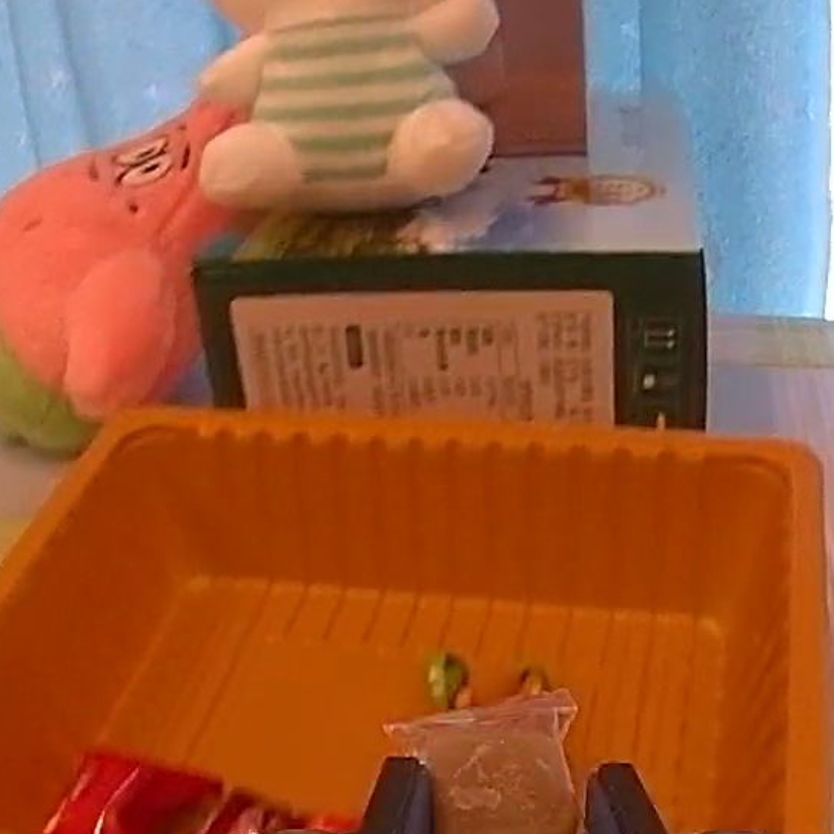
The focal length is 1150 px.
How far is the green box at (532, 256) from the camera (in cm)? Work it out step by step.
True size ≈ 19.2 cm
Endpoints: (215, 244), (704, 263)
Size in pixels = √((704 - 215)² + (263 - 244)²) = 489 px
Distance from the camera = focal length · true size / size in pixels = 1150 · 19.2 / 489 = 45.2 cm
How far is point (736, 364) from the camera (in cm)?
61.0
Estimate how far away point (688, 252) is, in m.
0.41
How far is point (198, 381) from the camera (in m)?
0.57
